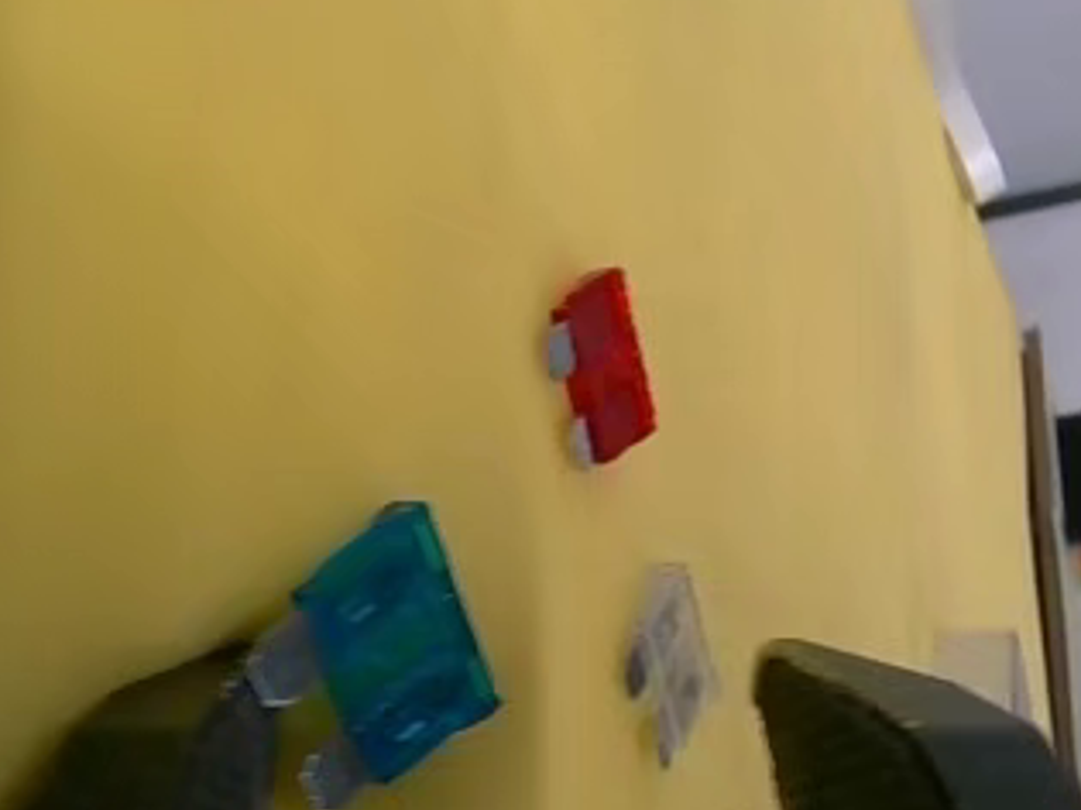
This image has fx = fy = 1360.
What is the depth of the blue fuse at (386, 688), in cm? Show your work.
True span ≈ 1.6 cm
Edges: (324, 566), (421, 756)
Span in the image = √((421 - 324)² + (756 - 566)²) = 213 px
Depth = focal length · true span / span in the image = 1360 · 1.6 / 213 = 10.2 cm
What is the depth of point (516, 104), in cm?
14.5
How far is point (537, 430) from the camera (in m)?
0.140
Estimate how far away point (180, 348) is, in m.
0.091
